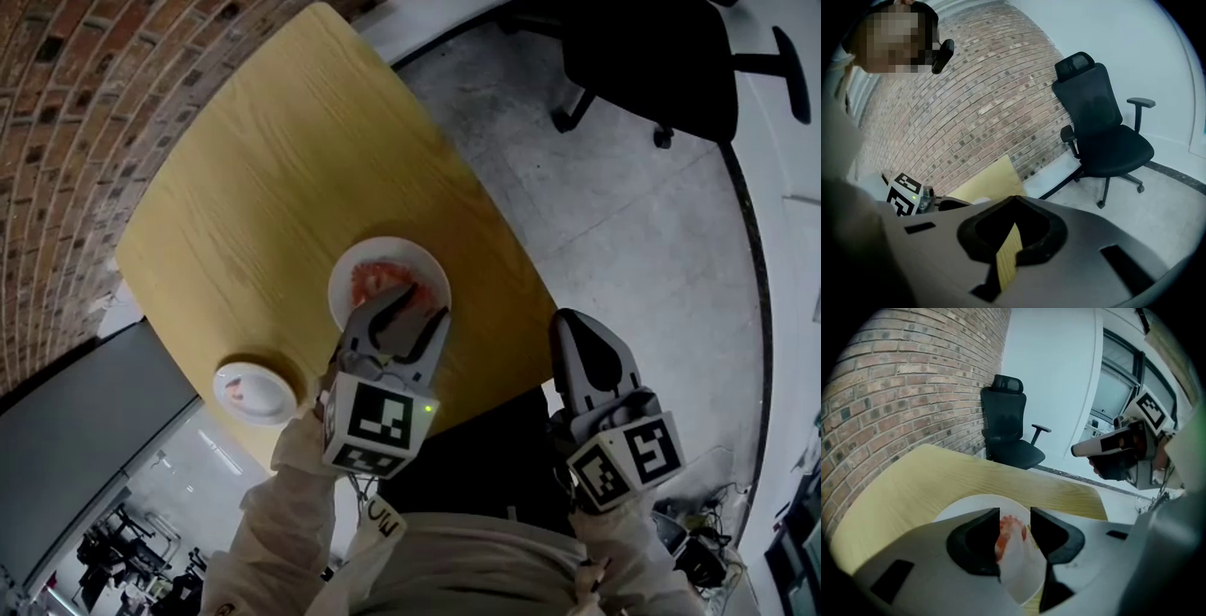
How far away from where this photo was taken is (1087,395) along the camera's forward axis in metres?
0.729

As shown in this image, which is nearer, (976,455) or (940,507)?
(940,507)

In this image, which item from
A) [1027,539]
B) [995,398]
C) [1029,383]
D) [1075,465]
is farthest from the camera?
[1075,465]

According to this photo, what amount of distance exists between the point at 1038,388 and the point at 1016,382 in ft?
0.973

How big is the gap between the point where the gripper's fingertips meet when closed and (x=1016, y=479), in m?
0.082

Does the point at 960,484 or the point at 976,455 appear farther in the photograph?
the point at 976,455

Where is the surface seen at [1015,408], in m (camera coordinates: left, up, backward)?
(-0.007, 0.598, -0.920)

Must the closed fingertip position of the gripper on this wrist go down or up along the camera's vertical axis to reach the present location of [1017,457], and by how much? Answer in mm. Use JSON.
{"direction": "up", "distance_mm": 98}

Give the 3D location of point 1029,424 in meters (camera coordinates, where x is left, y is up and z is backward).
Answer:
(-0.191, 0.514, -1.139)

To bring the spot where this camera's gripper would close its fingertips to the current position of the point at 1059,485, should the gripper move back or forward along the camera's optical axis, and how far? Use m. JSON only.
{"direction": "forward", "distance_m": 0.075}

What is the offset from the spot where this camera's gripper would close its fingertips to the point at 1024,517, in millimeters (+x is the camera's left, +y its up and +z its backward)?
(-6, -25, -7)

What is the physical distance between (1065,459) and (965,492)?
56.87 inches

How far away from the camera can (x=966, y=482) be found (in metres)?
0.166

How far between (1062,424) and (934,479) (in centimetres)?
128.2

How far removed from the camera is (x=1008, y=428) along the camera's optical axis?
37.96 inches

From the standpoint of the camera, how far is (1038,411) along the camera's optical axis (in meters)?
1.033

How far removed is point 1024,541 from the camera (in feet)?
0.304

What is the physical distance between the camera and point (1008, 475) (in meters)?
0.197

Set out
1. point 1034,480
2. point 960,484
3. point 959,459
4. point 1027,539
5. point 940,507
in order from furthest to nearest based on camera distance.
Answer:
point 959,459
point 1034,480
point 960,484
point 940,507
point 1027,539

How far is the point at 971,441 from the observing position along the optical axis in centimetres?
82.7

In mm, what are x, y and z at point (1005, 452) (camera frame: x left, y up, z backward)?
(85, 98, -847)

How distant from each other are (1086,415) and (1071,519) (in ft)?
4.282

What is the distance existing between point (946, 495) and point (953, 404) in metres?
0.672

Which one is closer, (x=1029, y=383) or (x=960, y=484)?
(x=960, y=484)

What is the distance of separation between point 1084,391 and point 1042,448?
0.932 meters

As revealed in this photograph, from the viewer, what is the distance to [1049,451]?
50.45 inches

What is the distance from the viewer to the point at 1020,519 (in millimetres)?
115
